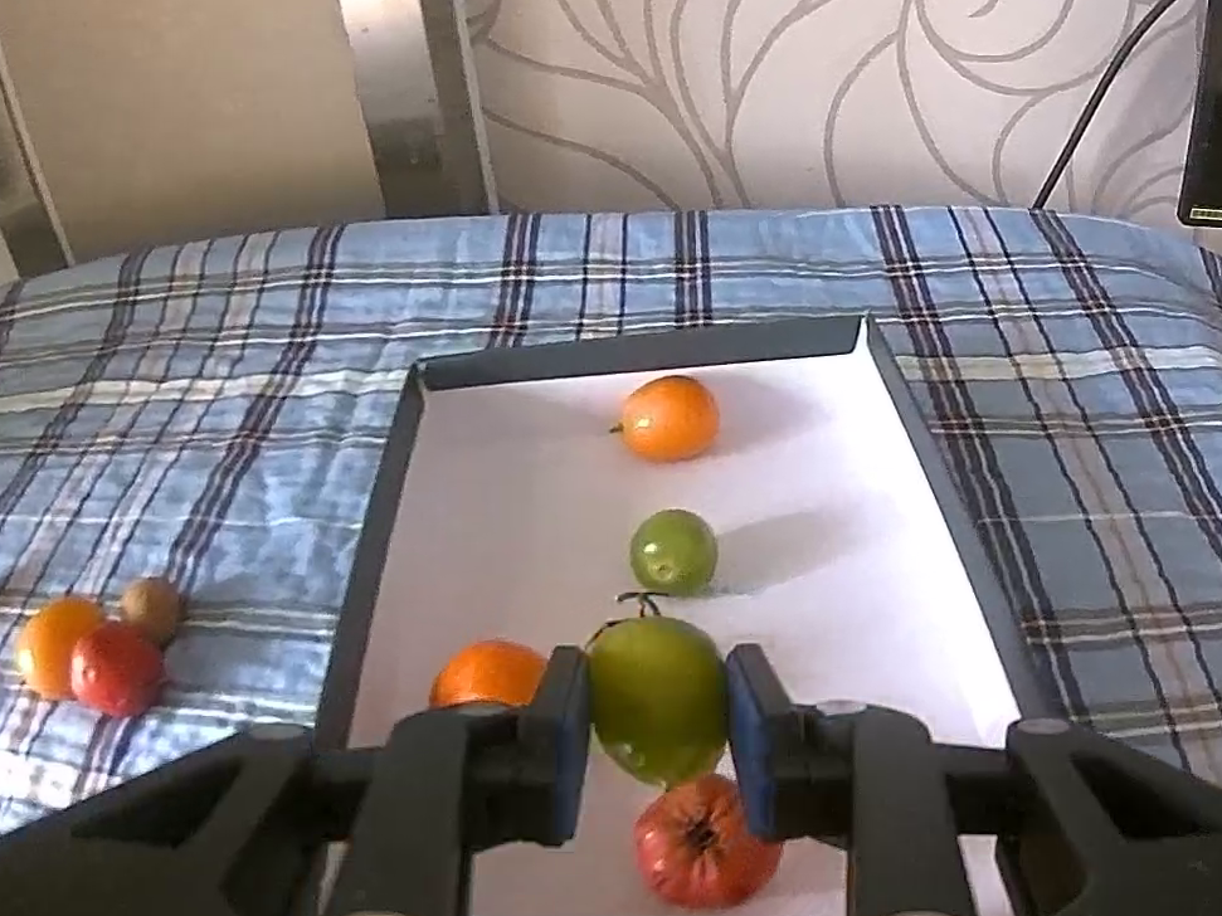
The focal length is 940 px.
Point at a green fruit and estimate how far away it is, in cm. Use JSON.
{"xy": [673, 549], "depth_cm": 27.7}
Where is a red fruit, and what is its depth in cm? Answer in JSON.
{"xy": [115, 663], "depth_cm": 25.8}
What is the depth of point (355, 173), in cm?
56.5
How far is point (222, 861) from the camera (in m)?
0.061
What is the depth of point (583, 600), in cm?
29.3
